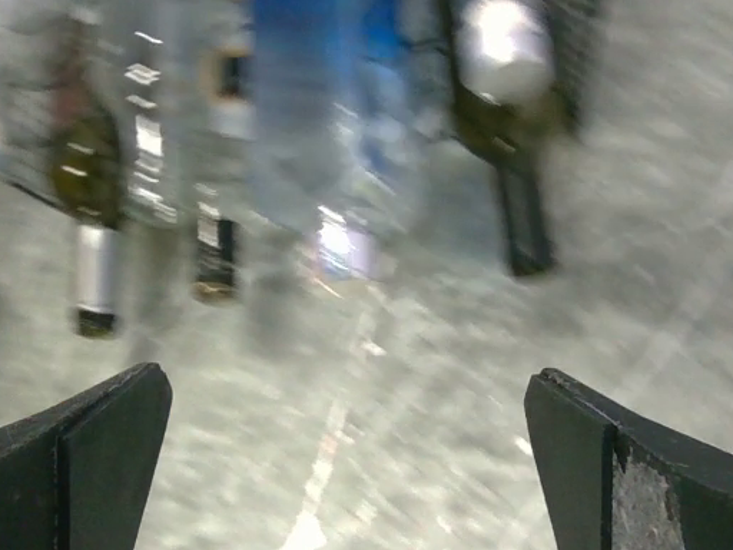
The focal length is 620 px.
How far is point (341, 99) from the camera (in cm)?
26.1
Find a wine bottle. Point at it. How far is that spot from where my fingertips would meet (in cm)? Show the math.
Where the fingertips would meet: at (346, 384), depth ≈ 14.9 cm
Wine bottle: at (496, 133), depth ≈ 36.5 cm
Ahead = object depth - fingertip depth = 36.5 - 14.9 = 21.6 cm
Right of the fingertips ≈ 8.0 cm
Down from the fingertips ≈ -12.0 cm
Total distance = sqrt(ahead^2 + right^2 + down^2) = sqrt(21.6^2 + 8.0^2 + (-12.0)^2) = 26.0 cm
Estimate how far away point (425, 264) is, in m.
0.419
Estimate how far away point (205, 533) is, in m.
0.405
